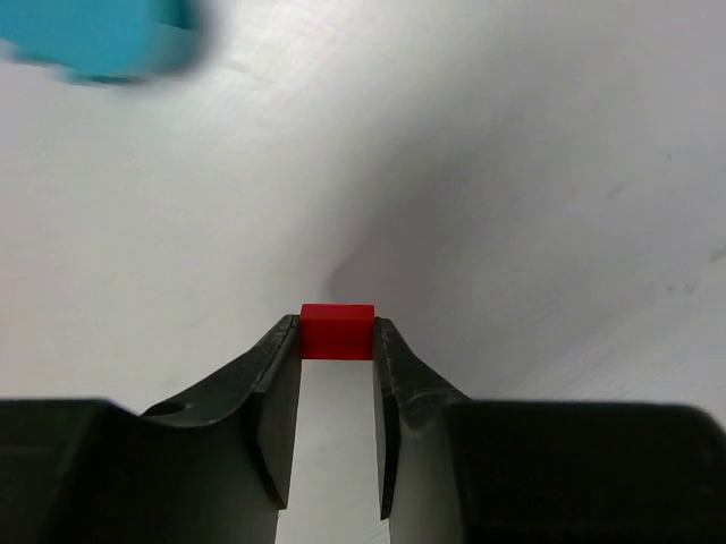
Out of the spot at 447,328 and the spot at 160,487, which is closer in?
The spot at 160,487
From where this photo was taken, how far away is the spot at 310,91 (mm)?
~155 mm
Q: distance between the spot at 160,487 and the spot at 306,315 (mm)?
~89 mm
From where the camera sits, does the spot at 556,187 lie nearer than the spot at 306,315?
No
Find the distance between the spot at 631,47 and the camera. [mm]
~147 mm
